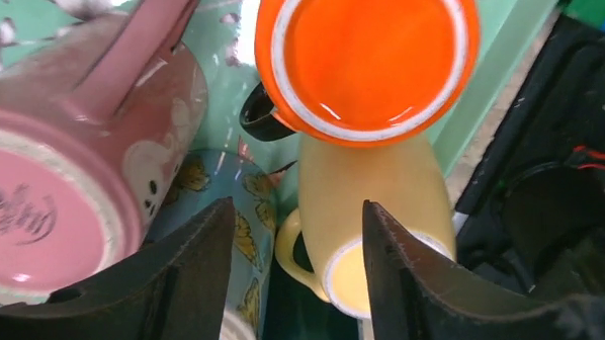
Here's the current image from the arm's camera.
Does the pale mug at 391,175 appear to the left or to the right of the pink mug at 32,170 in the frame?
Right
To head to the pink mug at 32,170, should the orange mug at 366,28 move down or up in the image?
Down
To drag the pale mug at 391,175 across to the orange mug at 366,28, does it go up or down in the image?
Up
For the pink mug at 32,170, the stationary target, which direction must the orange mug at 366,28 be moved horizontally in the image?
Left
